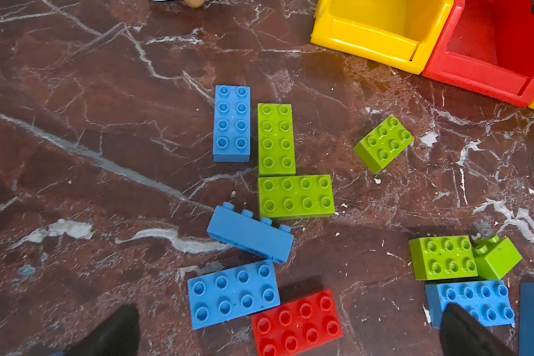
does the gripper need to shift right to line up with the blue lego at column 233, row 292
nope
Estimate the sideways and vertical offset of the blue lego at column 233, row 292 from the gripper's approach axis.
left 3.9 centimeters, down 10.5 centimeters
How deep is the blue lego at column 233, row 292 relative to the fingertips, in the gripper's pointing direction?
9.9 centimeters
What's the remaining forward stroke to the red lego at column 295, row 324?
8.9 centimeters
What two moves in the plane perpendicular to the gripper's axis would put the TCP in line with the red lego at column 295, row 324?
right 0.7 centimeters, down 12.5 centimeters
